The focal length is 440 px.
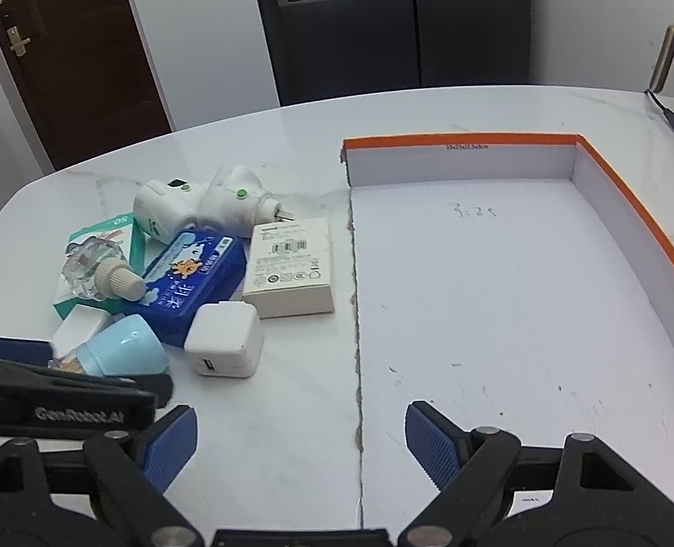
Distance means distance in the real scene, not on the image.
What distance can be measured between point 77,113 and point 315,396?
240.3 centimetres

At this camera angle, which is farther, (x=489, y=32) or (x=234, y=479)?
(x=489, y=32)

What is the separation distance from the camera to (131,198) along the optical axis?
0.456m

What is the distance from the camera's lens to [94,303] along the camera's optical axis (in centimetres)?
29.3

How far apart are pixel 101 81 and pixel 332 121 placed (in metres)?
1.976

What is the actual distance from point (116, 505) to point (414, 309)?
0.806 ft

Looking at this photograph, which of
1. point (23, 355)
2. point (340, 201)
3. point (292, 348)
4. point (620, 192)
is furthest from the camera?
point (340, 201)

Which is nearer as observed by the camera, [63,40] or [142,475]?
[142,475]

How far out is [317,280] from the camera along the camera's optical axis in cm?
28.2

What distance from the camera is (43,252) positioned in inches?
16.03

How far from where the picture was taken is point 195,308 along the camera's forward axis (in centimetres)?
27.7

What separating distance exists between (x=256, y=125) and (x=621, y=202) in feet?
1.449

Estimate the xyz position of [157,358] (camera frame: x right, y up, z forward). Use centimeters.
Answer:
(-10.9, -5.1, 24.8)

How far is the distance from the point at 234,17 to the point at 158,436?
50.71 inches

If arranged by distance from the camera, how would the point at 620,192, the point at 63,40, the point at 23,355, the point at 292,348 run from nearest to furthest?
the point at 23,355 < the point at 292,348 < the point at 620,192 < the point at 63,40

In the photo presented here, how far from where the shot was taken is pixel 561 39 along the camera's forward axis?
1128mm

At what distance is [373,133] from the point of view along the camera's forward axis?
0.491 metres

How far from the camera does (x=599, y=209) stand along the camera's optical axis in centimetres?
33.8

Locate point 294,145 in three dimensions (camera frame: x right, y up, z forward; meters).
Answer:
(-0.048, 0.149, 0.491)

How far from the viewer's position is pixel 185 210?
34.5cm

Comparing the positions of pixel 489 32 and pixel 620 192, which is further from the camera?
pixel 489 32

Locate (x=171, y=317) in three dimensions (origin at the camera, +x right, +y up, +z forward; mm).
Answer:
(-107, -28, 268)

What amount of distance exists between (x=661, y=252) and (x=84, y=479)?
1.130ft
